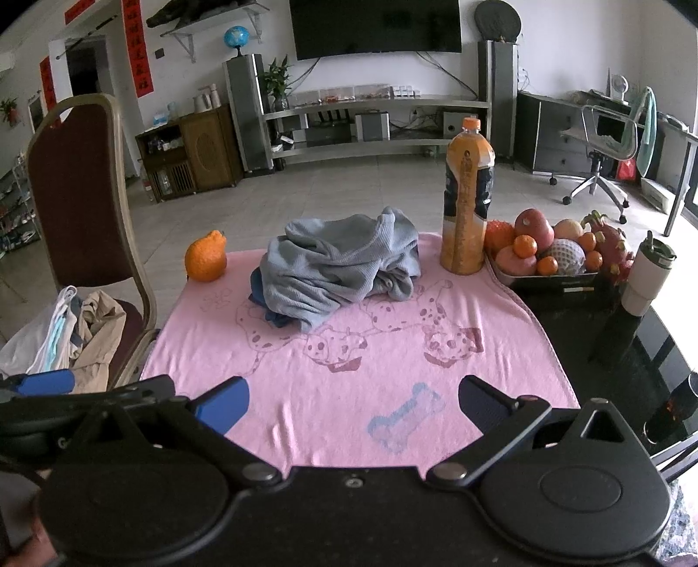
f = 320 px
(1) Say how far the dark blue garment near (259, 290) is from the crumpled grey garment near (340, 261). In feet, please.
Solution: approx 0.5 ft
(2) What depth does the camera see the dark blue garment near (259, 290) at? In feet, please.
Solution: Depth: 1.8 ft.
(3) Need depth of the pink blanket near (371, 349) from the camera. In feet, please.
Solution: Roughly 1.6 ft from the viewpoint.
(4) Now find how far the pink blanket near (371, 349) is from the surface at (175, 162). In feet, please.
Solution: About 7.8 ft, straight-line.
